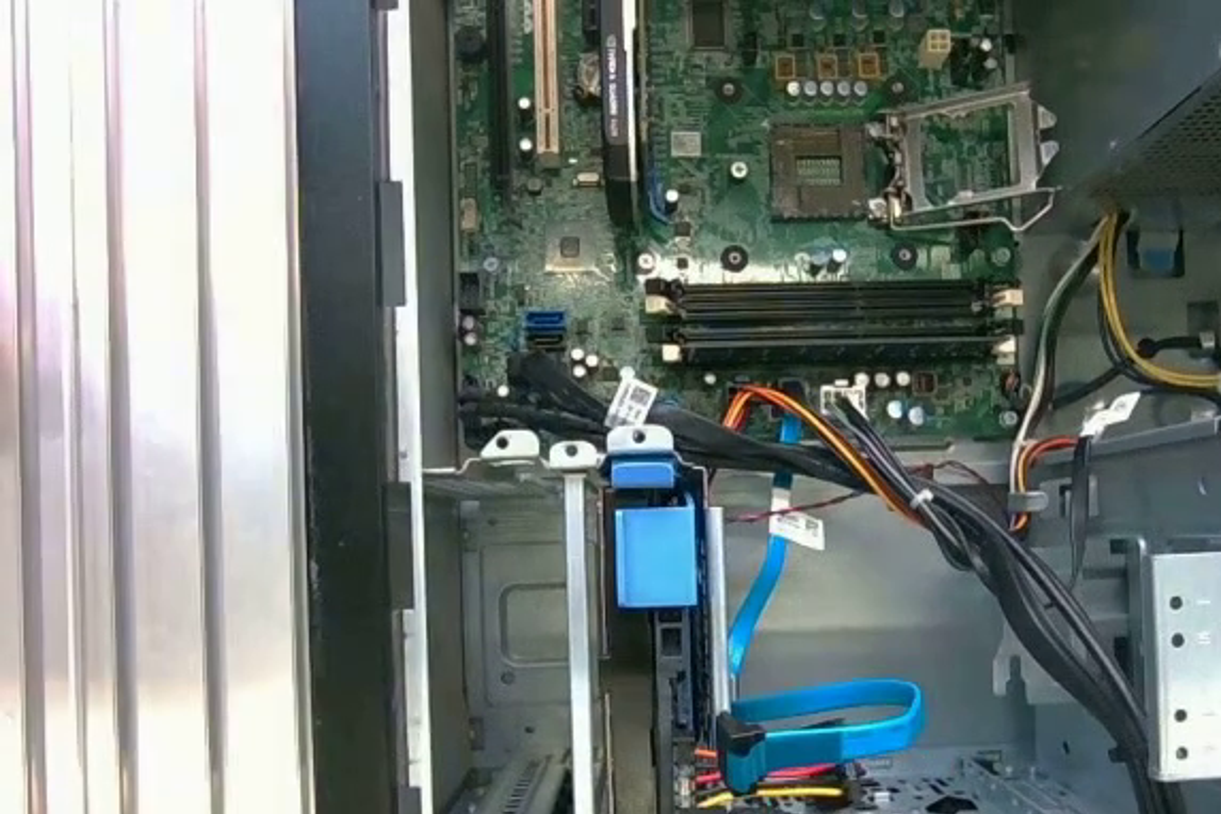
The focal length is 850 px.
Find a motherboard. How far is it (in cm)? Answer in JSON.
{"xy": [810, 192], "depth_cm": 36.7}
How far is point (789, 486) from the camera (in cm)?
32.5
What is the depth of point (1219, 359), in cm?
38.0
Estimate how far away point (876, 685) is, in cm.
24.7
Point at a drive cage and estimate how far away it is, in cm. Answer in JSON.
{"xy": [578, 642], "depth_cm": 22.4}
